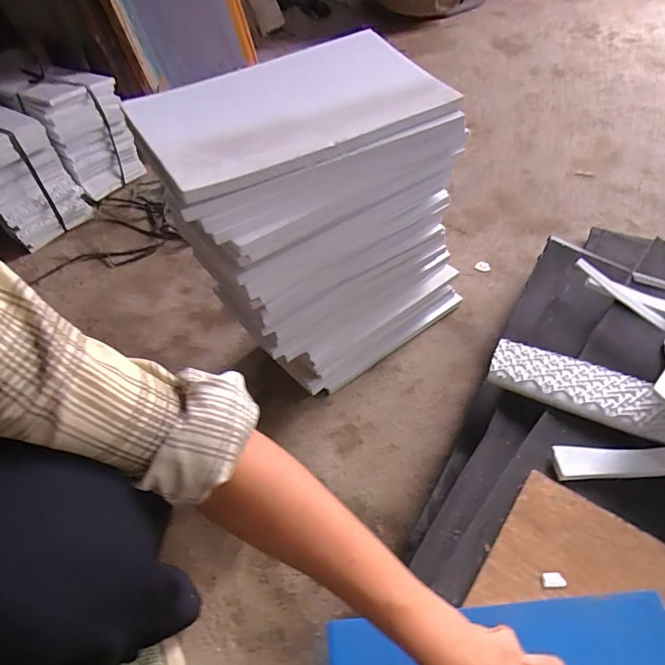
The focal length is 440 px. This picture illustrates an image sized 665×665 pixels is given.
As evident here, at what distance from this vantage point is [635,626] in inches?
13.89

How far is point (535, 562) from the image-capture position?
0.418 metres

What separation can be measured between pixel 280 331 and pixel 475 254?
50.2cm

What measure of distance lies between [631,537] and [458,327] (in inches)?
15.37

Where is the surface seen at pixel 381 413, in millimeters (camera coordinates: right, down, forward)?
(73, 120, 644)

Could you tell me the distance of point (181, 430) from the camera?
0.240 m

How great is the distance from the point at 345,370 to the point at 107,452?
0.447 m

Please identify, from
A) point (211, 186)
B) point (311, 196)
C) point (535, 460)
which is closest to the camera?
point (211, 186)

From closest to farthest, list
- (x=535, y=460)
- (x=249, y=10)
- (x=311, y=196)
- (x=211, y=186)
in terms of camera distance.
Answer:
1. (x=211, y=186)
2. (x=311, y=196)
3. (x=535, y=460)
4. (x=249, y=10)

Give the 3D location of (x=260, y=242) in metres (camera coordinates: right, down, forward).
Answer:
(-0.063, -0.078, 0.379)

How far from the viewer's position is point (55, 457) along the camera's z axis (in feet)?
0.718

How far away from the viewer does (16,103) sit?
0.938 meters

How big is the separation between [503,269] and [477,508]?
0.491 m

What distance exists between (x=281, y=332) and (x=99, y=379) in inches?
11.89

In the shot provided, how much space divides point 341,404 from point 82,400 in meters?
0.470

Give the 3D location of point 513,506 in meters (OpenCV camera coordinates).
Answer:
(0.189, 0.182, 0.456)

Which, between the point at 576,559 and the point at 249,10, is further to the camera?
the point at 249,10

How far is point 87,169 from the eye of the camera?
3.286 feet

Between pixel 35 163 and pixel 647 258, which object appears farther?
pixel 35 163

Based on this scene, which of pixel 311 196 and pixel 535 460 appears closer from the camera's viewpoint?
pixel 311 196

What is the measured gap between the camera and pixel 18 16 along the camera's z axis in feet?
3.689

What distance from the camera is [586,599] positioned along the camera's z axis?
37.5 cm

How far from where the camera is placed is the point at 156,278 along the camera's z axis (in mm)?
882
